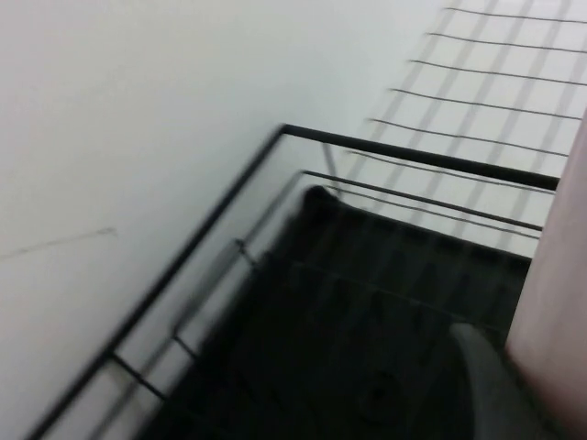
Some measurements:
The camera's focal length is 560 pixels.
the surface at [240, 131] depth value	38.7 centimetres.
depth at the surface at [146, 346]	38.6 centimetres.
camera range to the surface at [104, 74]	27.8 centimetres.
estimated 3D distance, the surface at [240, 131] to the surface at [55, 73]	14.9 centimetres.
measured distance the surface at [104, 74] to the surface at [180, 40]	5.3 centimetres.
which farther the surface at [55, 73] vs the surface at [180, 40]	The surface at [180, 40].
